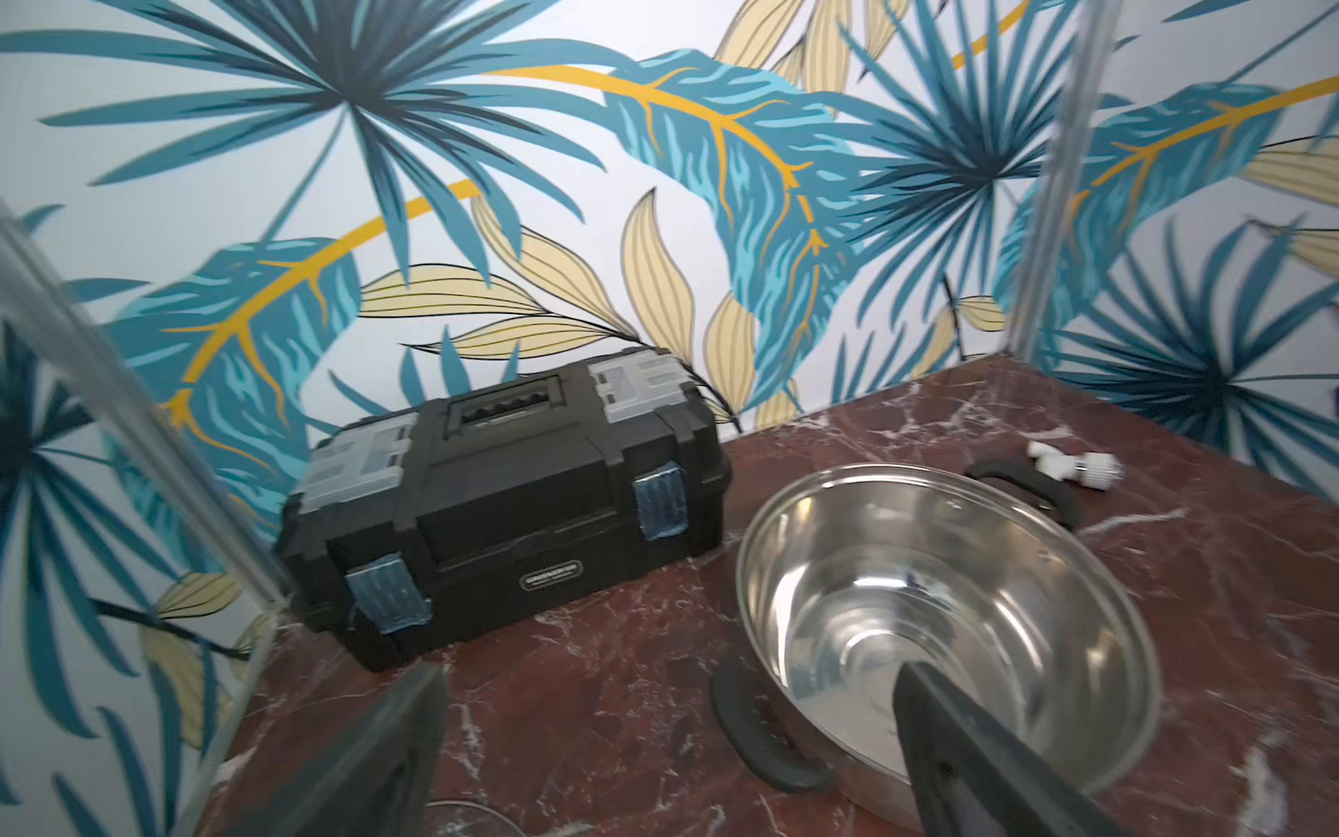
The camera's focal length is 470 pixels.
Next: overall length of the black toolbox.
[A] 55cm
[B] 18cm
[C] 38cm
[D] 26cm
[C]
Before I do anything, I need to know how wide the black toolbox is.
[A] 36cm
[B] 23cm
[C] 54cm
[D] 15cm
[B]
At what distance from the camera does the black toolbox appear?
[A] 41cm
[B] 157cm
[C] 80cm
[A]
